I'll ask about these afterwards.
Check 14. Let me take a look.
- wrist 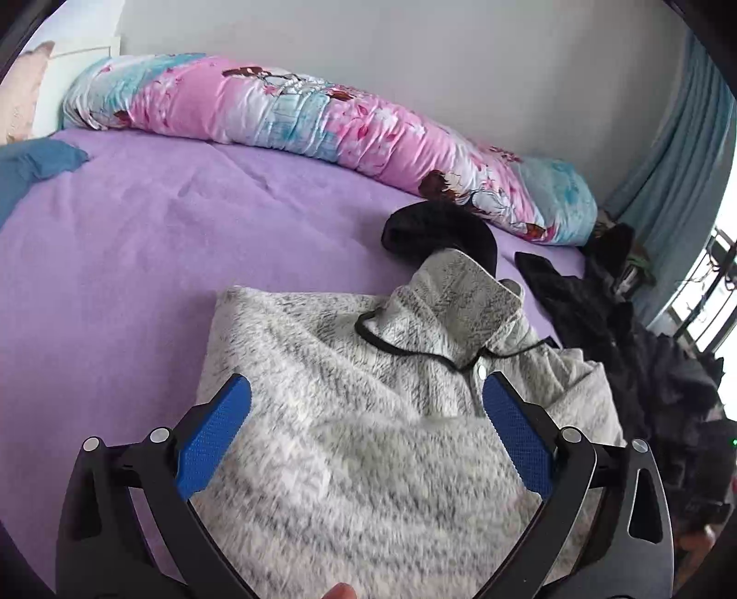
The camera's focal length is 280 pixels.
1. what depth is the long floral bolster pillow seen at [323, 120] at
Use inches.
roughly 21.5 in
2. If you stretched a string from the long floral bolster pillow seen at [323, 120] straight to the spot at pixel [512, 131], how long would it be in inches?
roughly 31.5 in
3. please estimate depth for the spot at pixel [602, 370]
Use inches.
roughly 12.3 in
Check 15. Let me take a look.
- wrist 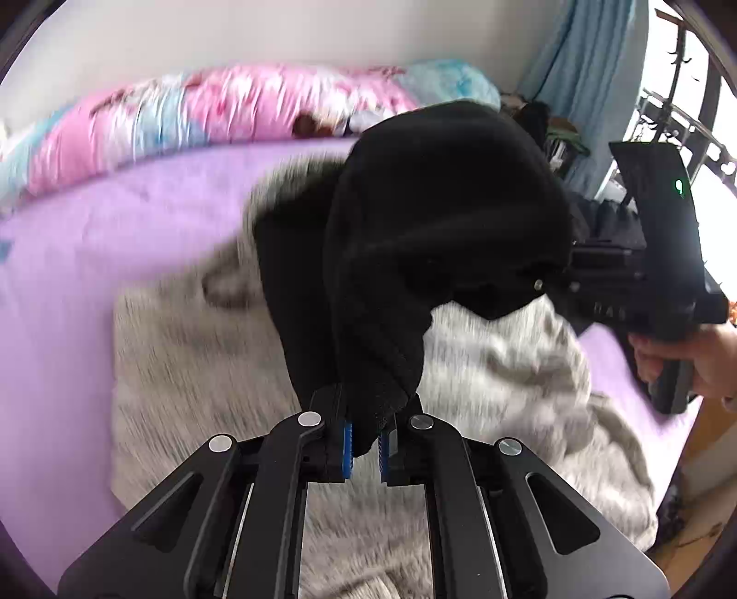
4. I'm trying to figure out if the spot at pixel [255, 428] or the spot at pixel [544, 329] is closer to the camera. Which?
the spot at pixel [255, 428]
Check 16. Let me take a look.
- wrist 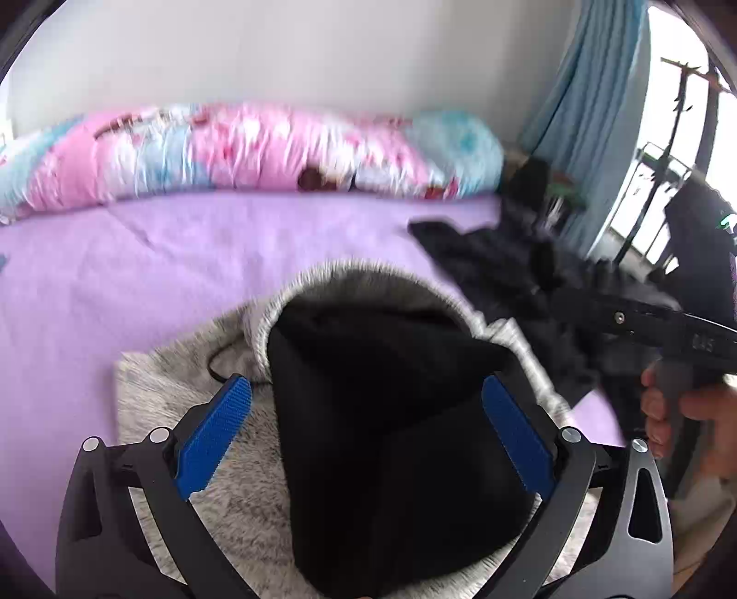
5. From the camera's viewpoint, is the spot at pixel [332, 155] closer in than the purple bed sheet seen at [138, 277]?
no
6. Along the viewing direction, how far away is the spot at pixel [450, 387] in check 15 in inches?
roughly 9.8 in
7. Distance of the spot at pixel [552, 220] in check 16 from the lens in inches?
roughly 38.6 in
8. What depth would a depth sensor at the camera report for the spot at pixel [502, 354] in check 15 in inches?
roughly 10.7 in
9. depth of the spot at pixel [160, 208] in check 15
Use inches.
roughly 15.4 in
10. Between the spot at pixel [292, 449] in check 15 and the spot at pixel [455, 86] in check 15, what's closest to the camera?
the spot at pixel [292, 449] in check 15
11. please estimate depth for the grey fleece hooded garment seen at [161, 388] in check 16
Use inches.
roughly 8.9 in
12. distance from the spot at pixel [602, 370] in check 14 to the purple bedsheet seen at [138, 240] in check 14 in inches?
roughly 26.6 in
